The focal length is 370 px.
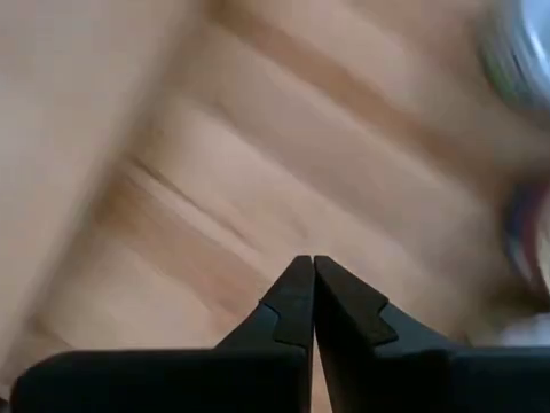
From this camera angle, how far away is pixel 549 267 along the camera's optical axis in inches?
6.28

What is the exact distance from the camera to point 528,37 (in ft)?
0.505

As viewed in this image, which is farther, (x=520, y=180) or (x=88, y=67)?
(x=520, y=180)

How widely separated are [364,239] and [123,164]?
0.145 meters

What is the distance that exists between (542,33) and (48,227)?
23.5cm

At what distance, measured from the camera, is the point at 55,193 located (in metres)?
0.173

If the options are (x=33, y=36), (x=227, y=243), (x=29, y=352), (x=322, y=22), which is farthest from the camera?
(x=29, y=352)

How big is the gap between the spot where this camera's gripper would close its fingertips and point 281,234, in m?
0.104

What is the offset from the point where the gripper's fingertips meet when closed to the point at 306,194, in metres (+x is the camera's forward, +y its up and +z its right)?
(0.099, 0.026, 0.006)

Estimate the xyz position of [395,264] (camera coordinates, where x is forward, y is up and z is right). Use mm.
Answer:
(208, -32, 68)

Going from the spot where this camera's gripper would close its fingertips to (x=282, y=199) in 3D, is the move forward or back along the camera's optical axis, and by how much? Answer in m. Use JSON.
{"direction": "forward", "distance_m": 0.101}

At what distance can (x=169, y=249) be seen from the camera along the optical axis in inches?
8.69

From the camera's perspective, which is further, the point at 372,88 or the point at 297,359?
the point at 372,88

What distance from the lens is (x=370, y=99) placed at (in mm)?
196

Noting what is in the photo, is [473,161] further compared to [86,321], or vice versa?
[86,321]

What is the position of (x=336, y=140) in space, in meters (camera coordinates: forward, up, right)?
(0.201, 0.036, 0.033)

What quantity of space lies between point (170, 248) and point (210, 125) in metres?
0.075

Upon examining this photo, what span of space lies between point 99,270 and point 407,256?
18.3 centimetres

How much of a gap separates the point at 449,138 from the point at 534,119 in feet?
0.140

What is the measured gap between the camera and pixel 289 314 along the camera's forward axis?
6.9 cm

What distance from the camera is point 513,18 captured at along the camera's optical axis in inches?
6.05

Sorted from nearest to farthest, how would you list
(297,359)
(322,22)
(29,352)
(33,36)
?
(297,359)
(33,36)
(322,22)
(29,352)

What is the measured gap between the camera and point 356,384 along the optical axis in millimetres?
64

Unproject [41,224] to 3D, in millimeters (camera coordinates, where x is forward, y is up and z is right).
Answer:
(176, -8, -110)

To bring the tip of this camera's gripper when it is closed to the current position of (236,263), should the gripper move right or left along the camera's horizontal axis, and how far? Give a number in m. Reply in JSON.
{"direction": "left", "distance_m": 0.034}

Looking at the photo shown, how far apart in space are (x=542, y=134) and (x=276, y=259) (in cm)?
15.5

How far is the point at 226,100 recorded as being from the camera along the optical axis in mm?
204
